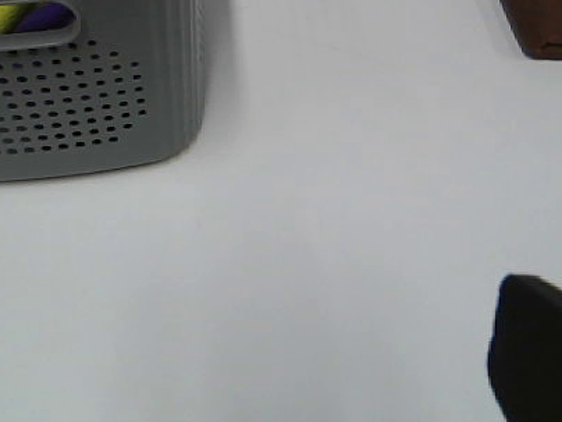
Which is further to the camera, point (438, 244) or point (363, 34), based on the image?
point (363, 34)

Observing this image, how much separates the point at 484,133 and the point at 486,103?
27 millimetres

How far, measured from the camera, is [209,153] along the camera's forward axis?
1.449 feet

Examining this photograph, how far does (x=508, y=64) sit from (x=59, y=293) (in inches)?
13.48

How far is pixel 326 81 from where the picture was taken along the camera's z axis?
1.581 feet

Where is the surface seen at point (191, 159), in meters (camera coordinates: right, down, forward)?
(-0.058, -0.033, 0.438)

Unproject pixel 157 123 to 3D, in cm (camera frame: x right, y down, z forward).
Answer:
(-7.2, -5.1, 39.6)

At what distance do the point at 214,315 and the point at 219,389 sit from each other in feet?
0.130

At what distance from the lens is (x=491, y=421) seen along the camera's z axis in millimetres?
357

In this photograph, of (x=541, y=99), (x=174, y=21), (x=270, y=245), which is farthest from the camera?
(x=541, y=99)

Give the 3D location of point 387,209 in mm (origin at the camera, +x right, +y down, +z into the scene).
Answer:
(64, -1, 422)

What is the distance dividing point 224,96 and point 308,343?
185 millimetres

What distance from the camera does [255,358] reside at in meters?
0.368

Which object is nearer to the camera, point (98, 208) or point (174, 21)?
point (174, 21)

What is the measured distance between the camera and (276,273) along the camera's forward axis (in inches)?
15.54

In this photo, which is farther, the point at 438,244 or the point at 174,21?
the point at 438,244

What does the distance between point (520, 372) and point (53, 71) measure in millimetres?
289

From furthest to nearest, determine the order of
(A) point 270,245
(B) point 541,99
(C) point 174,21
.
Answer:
(B) point 541,99, (A) point 270,245, (C) point 174,21

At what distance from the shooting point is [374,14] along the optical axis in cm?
52.4

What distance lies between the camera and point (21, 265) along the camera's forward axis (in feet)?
1.284

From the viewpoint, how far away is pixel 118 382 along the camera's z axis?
0.357m

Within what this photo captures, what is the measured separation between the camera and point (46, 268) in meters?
0.391

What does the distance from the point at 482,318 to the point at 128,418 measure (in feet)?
0.630
